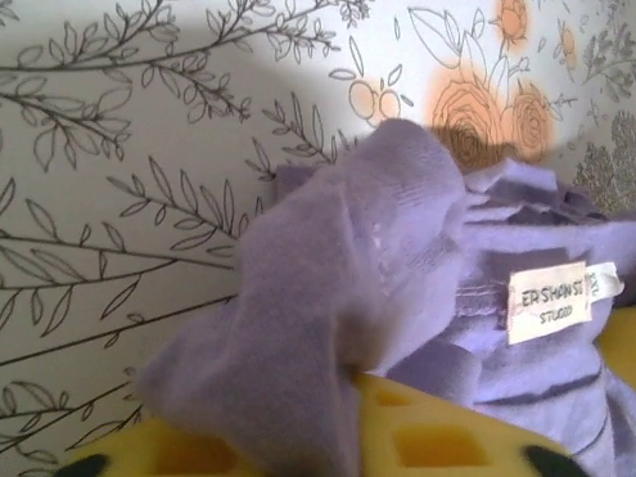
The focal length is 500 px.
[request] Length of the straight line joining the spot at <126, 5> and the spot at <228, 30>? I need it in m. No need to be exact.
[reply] Estimated: 0.02 m.
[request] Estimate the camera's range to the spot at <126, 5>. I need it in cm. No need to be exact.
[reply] The camera is 9 cm from the spot at <126, 5>.
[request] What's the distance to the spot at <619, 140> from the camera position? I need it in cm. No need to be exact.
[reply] Maybe 24 cm.
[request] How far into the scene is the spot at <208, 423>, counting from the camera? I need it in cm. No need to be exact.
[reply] About 6 cm.
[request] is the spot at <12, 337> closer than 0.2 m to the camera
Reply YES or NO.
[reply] YES
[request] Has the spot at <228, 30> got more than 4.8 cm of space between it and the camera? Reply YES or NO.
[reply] YES
